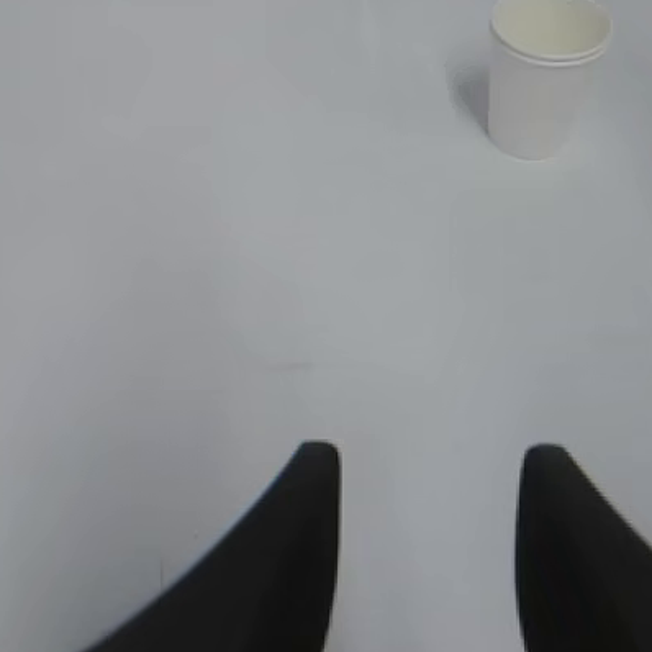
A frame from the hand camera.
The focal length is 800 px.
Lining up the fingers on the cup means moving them 7.5 centimeters to the right and 2.9 centimeters up.
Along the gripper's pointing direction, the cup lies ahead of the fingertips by 42.4 centimeters.
